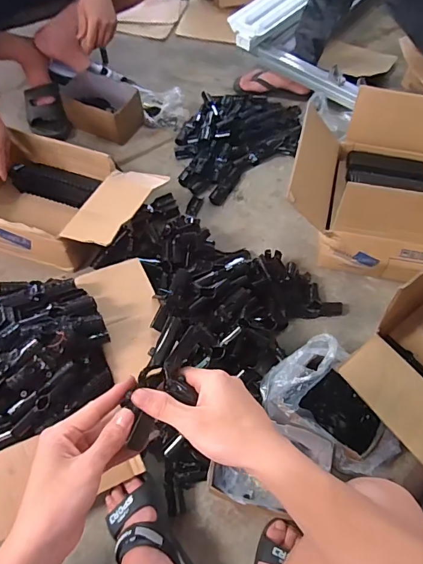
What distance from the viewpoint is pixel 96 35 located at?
47.55 inches

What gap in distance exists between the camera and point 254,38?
4.103 ft

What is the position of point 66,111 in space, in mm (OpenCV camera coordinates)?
(-410, -479, 1294)

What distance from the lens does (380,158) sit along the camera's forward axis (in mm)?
1094

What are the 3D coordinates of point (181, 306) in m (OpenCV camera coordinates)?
(-0.055, 0.051, 0.800)

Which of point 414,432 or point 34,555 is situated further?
point 414,432

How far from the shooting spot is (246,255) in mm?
1019

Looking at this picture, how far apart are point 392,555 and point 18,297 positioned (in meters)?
0.726

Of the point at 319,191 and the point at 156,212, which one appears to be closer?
the point at 319,191

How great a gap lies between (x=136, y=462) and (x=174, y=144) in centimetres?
90.3

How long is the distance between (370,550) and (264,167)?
108.0cm

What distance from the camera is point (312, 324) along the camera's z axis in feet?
3.056

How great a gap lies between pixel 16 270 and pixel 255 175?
2.228 ft

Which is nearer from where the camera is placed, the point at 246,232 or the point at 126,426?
the point at 126,426

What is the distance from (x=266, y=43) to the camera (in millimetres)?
1291

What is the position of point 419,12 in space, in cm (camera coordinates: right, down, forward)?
(55.7, -70.7, 116.0)

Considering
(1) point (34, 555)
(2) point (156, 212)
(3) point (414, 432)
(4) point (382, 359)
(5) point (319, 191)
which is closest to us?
(1) point (34, 555)

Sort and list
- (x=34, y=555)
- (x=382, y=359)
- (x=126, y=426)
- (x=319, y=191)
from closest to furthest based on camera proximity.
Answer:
(x=34, y=555), (x=126, y=426), (x=382, y=359), (x=319, y=191)

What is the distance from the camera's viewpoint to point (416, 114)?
100.2cm

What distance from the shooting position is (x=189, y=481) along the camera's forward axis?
76.6 cm

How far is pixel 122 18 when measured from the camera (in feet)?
4.896

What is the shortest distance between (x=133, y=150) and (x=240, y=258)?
21.08 inches

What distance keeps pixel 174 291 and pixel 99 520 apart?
44.0cm
